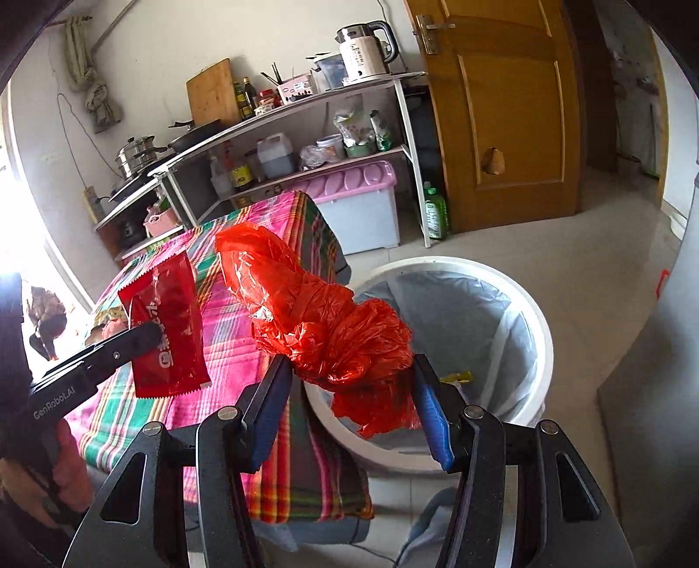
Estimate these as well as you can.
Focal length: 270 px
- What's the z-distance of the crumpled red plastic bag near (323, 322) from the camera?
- about 105 millimetres
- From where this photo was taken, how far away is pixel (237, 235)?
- about 122 millimetres
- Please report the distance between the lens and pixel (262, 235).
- about 122 millimetres
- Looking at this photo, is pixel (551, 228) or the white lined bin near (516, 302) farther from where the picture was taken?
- pixel (551, 228)
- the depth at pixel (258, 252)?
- about 119 millimetres
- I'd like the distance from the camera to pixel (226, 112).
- about 1021 millimetres
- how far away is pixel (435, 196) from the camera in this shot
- about 1022 millimetres
